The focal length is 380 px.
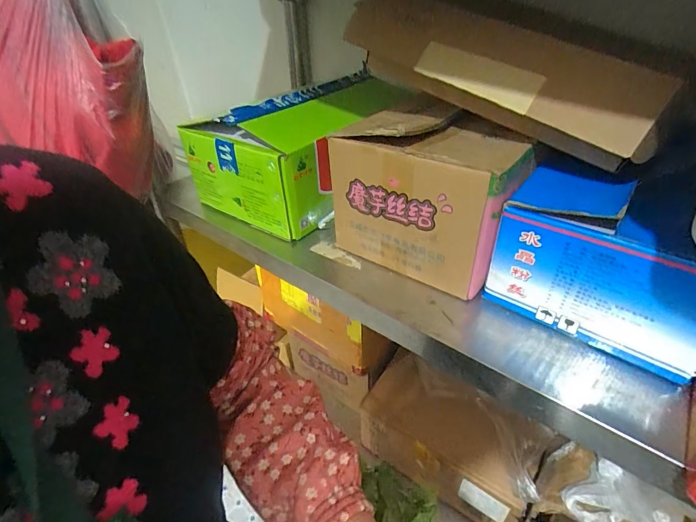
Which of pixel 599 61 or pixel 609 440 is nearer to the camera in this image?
pixel 609 440

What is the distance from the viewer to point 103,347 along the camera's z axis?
0.663ft

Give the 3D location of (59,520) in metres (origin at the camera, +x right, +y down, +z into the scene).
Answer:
(-0.133, 0.119, 0.175)

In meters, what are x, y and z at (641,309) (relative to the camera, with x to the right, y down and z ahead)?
(0.289, 0.047, 0.375)

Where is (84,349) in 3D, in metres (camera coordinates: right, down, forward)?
(-0.135, 0.045, 0.195)

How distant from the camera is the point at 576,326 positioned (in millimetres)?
426

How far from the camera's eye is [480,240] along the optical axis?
451 mm

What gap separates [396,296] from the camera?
0.510 meters

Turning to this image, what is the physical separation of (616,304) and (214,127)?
597 millimetres

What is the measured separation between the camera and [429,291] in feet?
1.681

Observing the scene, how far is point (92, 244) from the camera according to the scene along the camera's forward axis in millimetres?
200

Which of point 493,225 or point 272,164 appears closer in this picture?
point 493,225

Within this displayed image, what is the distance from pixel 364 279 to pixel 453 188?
0.183 metres

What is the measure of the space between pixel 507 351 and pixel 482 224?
0.477 ft

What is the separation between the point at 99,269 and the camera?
7.95 inches

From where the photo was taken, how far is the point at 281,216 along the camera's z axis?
0.610 m

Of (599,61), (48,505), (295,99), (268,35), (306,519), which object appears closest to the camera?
(48,505)

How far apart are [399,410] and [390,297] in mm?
299

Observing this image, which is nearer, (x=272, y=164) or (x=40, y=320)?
(x=40, y=320)

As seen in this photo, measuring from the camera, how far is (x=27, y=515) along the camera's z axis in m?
0.166

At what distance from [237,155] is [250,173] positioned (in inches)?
1.32

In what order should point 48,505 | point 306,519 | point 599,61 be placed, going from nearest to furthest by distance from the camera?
point 48,505, point 306,519, point 599,61

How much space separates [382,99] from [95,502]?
750 millimetres
